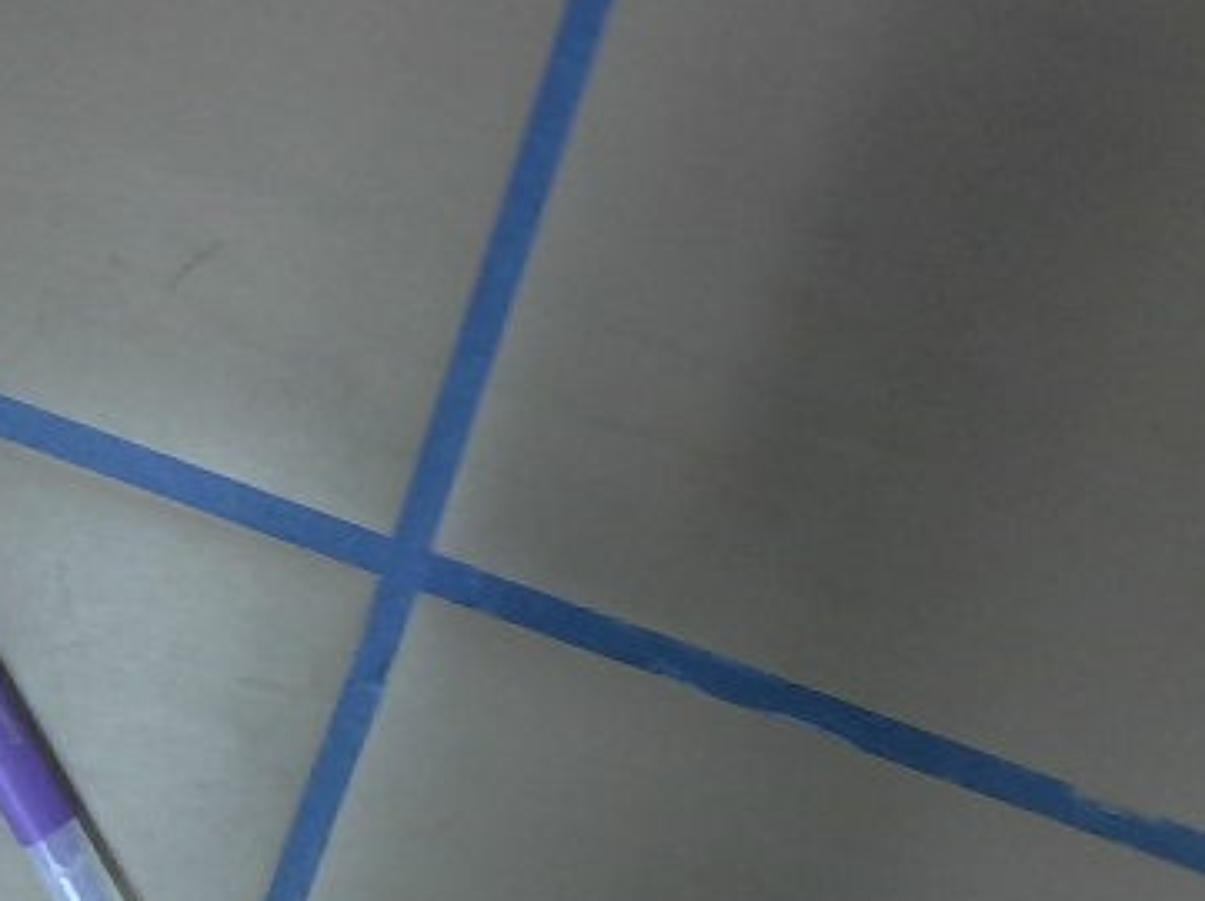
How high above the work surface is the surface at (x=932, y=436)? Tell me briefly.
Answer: It's 0.0 centimetres up.
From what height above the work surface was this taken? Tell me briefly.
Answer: The camera is at 37.7 centimetres.
